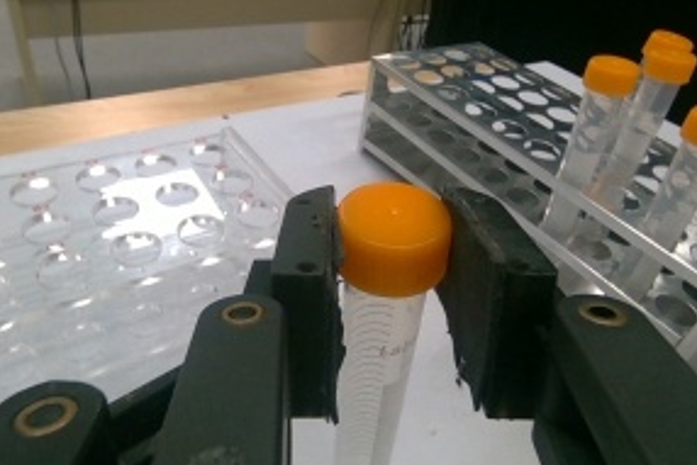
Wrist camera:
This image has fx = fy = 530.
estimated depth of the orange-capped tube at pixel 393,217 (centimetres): 9.9
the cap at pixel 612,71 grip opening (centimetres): 2.1
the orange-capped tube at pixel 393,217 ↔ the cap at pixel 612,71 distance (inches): 6.9
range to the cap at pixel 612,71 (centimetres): 22.2
